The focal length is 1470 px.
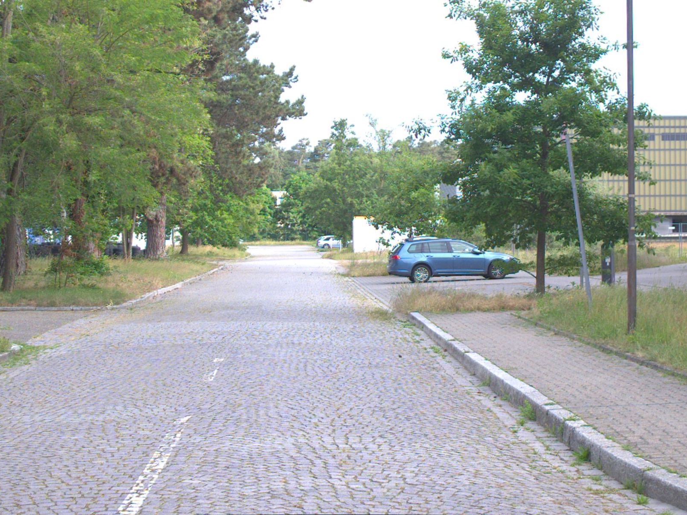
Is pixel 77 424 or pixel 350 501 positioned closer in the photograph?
pixel 350 501

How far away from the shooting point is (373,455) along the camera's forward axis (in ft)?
34.2

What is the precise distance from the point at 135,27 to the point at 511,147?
8.48m

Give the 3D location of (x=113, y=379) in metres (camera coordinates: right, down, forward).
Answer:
(-2.51, 1.32, 16.05)

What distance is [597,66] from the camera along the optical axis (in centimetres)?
3036

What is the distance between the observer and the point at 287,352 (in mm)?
19596

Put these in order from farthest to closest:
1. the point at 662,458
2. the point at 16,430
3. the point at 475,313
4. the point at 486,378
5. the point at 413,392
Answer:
the point at 475,313 → the point at 486,378 → the point at 413,392 → the point at 16,430 → the point at 662,458

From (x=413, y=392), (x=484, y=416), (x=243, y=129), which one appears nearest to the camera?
(x=484, y=416)

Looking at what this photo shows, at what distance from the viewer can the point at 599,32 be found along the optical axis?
94.1ft

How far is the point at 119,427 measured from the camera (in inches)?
465

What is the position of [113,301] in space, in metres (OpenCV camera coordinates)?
(-5.19, 0.98, 33.17)

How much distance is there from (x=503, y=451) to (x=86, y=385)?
5851 millimetres

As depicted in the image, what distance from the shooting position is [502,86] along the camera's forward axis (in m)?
28.8

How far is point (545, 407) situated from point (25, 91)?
23.2 m

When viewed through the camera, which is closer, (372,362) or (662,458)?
(662,458)

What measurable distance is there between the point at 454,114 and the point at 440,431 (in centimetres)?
1825

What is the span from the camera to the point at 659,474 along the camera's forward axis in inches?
369

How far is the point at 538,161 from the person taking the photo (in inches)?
1112

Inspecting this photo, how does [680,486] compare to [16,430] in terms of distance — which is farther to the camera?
[16,430]

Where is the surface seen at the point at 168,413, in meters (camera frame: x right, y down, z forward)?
(-1.50, 1.33, 12.64)

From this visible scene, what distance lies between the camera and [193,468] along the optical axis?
969cm

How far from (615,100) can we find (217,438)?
21.9m

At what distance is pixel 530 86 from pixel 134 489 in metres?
22.7
